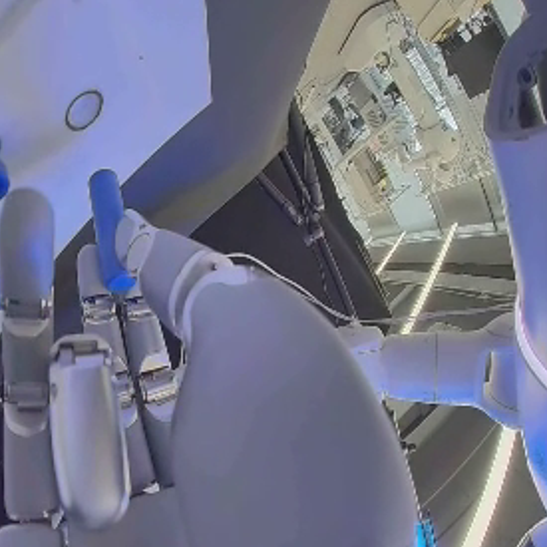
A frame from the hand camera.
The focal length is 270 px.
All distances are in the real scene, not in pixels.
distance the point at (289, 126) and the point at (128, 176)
Approx. 50.3 centimeters

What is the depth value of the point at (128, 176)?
Approx. 20.2 centimeters

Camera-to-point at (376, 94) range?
Approx. 277.3 centimeters

